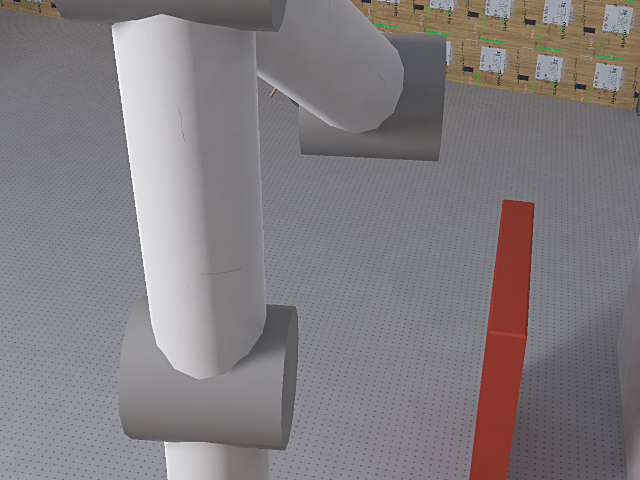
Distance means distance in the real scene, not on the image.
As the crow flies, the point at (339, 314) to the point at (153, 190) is 192cm.
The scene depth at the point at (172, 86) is 40cm.
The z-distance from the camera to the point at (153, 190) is 44cm.
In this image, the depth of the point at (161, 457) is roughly 190cm.
